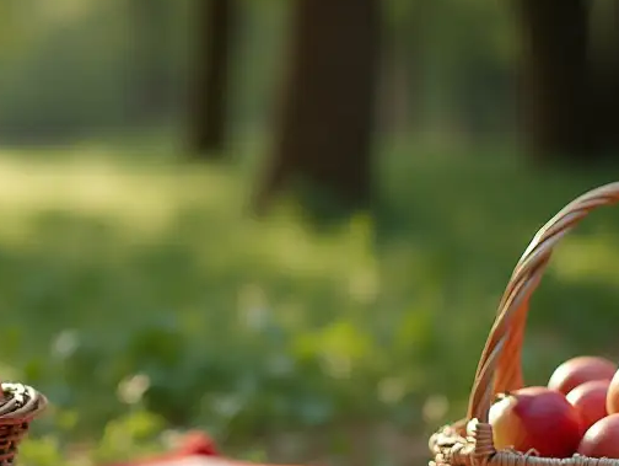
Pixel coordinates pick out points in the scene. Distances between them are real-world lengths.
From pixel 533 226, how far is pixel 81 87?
4589 centimetres

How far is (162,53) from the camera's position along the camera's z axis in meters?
46.2

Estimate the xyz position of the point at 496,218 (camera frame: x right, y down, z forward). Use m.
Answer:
(1.53, -0.11, 12.81)

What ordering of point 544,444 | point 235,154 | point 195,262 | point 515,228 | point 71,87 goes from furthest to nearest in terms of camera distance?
point 71,87 > point 235,154 > point 515,228 > point 195,262 > point 544,444

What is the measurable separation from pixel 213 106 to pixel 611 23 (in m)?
11.7

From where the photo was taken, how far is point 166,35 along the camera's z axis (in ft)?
149

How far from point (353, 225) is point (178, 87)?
1548 inches

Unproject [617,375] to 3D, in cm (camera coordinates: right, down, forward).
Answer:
(77, 36, 391)

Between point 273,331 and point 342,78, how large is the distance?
5524mm

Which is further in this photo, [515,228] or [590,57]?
[590,57]

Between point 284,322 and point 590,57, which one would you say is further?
point 590,57

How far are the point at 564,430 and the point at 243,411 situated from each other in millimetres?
2642

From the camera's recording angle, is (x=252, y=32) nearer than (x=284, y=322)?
No

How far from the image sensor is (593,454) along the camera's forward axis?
3.65 m

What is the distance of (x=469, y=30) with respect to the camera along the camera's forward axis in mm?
40013

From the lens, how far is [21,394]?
11.9 feet

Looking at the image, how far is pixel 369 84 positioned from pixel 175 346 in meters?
6.04

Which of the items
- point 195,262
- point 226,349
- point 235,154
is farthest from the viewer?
point 235,154

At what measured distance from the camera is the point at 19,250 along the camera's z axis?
1037cm

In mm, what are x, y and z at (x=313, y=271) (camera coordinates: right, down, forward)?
(24, 232, 9355)

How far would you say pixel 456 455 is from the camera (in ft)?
12.0

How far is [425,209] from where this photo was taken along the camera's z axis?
13.1m

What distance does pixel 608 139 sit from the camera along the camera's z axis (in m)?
19.4
